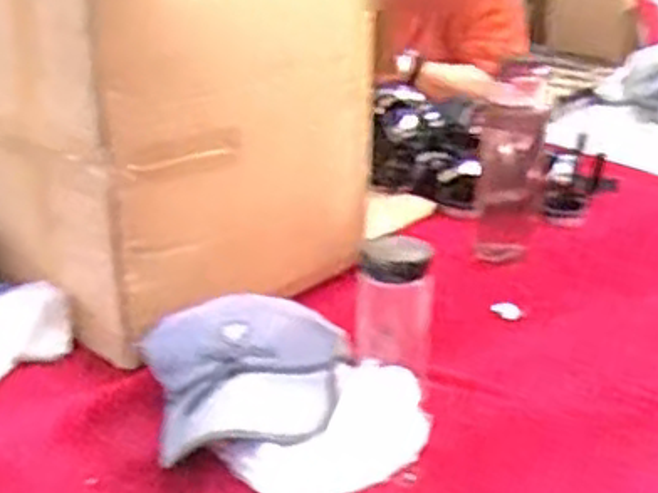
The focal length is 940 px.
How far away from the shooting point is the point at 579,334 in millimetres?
1092

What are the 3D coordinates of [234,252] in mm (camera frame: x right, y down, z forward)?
(-104, 7, 1012)

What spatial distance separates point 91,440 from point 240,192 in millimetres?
298

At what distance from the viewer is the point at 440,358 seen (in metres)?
1.014

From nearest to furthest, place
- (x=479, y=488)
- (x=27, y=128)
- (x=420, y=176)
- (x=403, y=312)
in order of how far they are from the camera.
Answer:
(x=479, y=488) → (x=403, y=312) → (x=27, y=128) → (x=420, y=176)

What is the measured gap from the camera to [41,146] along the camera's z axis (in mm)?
1048

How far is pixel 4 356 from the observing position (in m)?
1.006

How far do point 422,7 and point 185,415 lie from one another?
1553 mm

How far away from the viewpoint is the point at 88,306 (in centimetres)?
101.7

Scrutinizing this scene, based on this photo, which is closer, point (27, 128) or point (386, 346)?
point (386, 346)

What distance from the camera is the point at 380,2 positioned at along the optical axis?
2.104 metres

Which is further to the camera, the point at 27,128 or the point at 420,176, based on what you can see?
the point at 420,176

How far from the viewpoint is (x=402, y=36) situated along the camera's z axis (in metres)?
2.196

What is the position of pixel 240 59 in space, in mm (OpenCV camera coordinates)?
(-88, -183, 933)

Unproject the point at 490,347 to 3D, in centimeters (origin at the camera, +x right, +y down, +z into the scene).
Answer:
(17.8, 11.4, 104.8)

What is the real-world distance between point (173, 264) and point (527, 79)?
507 mm

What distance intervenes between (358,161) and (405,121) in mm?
424

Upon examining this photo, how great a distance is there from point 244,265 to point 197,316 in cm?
13.0

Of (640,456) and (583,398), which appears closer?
(640,456)

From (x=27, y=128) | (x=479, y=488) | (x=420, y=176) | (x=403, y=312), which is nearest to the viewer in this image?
(x=479, y=488)

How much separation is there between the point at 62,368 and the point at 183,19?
1.304 feet

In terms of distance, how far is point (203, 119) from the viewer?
3.076ft

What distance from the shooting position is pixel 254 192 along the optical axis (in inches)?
39.52
